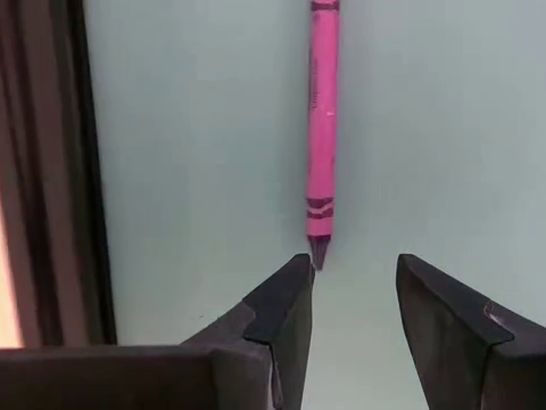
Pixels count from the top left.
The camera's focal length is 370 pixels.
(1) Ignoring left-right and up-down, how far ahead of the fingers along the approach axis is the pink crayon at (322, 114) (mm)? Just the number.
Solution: 21
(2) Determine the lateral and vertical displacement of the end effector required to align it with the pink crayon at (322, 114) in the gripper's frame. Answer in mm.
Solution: 10 to the left, then 43 up
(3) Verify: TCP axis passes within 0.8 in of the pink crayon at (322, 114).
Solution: No.
